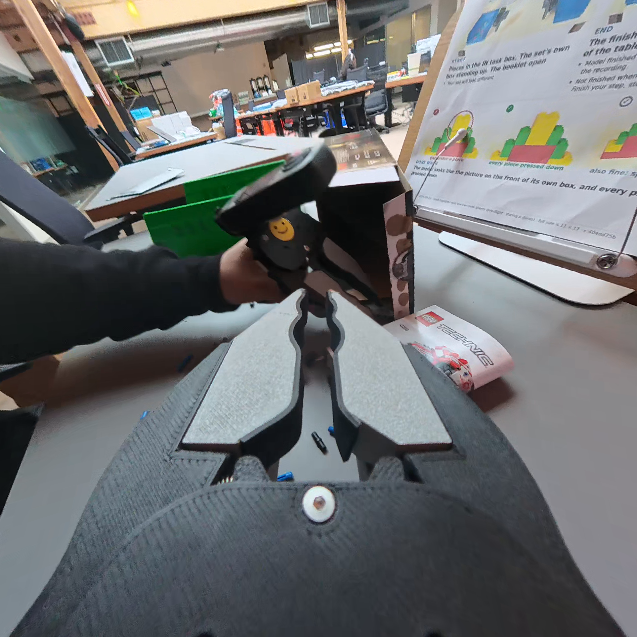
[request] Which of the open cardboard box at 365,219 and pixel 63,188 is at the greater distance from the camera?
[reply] pixel 63,188
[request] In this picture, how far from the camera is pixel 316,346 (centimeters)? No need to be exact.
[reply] 30
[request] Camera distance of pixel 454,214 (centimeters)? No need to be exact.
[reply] 31
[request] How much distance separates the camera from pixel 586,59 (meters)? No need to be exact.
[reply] 0.22
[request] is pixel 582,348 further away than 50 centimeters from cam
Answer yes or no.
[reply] no
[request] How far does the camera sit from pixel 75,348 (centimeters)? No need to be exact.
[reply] 38
